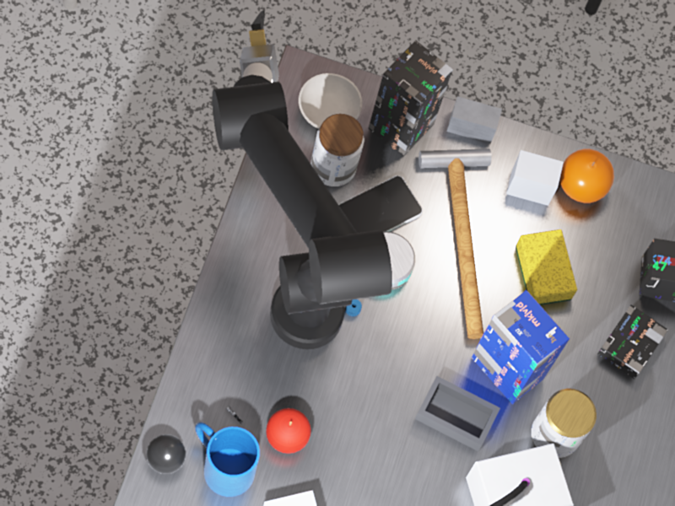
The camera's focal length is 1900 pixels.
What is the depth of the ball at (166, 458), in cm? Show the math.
Actual size ≈ 5.5 cm
Edges: (166, 434), (166, 473)
Size in pixels = 473 - 434 = 39 px
Distance = focal length · actual size / size in pixels = 1900 · 5.5 / 39 = 267.9 cm
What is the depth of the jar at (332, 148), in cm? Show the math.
Actual size ≈ 6.9 cm
Edges: (315, 144), (360, 155)
Size in pixels = √((360 - 315)² + (155 - 144)²) = 46 px
Distance = focal length · actual size / size in pixels = 1900 · 6.9 / 46 = 285.0 cm
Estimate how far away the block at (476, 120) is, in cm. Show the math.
Actual size ≈ 7.4 cm
Edges: (451, 113), (497, 126)
Size in pixels = √((497 - 451)² + (126 - 113)²) = 48 px
Distance = focal length · actual size / size in pixels = 1900 · 7.4 / 48 = 292.9 cm
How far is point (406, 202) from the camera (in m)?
2.919
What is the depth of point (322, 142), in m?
2.819
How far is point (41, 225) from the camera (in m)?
3.804
